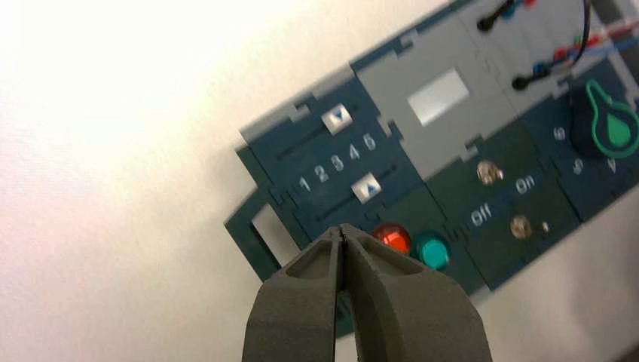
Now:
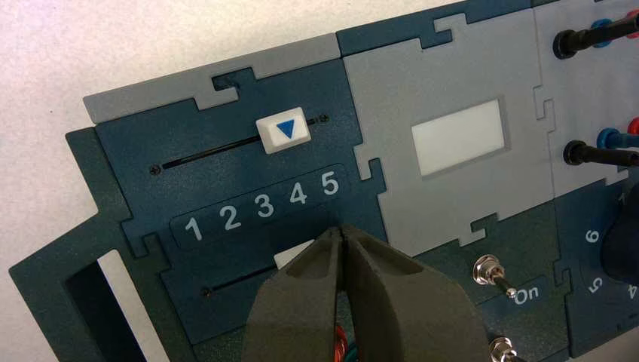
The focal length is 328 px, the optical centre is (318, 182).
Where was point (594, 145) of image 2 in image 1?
[533, 74]
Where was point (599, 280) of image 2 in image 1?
[579, 162]
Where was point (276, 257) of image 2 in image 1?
[352, 190]
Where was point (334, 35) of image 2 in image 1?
[347, 63]
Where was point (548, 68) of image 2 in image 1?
[480, 39]
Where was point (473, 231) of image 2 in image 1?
[469, 150]
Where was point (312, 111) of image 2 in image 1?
[348, 104]
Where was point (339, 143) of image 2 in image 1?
[368, 119]
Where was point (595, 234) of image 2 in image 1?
[561, 130]
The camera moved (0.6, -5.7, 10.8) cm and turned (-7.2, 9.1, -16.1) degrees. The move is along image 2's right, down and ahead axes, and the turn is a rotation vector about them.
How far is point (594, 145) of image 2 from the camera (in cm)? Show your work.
Same point in image 1: (533, 74)
Lens distortion: small
Without the rotation = (533, 74) rotated by (7.2, -9.1, 16.1) degrees = (497, 94)
Shift in x = 497 - 594 = -97 px
Pixels from centre = 497 - 318 = 179 px
Depth = (focal length * move right - pixels from centre * move ahead) / shift = (328 * 0.6 - 179 * 10.8) / (-97) = (196.8 - 1933.2) / (-97) = -1736.4 / (-97) = 17.9 cm
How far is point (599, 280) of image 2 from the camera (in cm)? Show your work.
Same point in image 1: (579, 162)
Lens distortion: small
Without the rotation = (579, 162) rotated by (7.2, -9.1, 16.1) degrees = (505, 184)
Shift in y = 184 - 280 = -96 px
Pixels from centre = 184 - 182 = 2 px
Depth = (focal length * move down - pixels from centre * move ahead) / shift = (328 * (-5.7) - 2 * 10.8) / (-96) = (-1869.6 - 21.6) / (-96) = -1891.2 / (-96) = 19.7 cm
